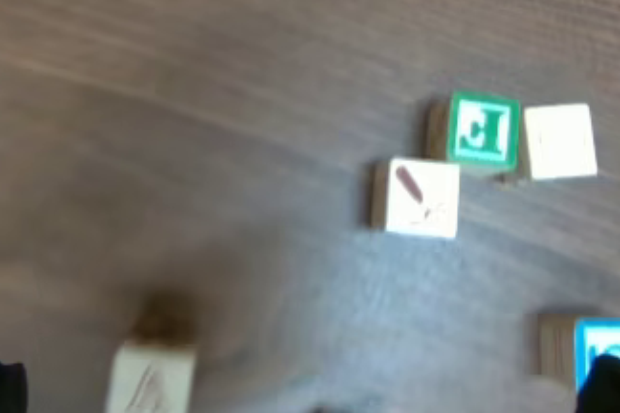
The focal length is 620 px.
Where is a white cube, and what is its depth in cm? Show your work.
Location: (416, 197)
Edge pixels: (412, 234), (419, 160)
Span in the image = sqrt((419 - 412)^2 + (234 - 160)^2) = 74 px
True span: about 3.1 cm
Depth = focal length * true span / span in the image = 620 * 3.1 / 74 = 26.0 cm
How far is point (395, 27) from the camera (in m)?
0.297
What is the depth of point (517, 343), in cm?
28.3
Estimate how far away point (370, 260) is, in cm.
28.3
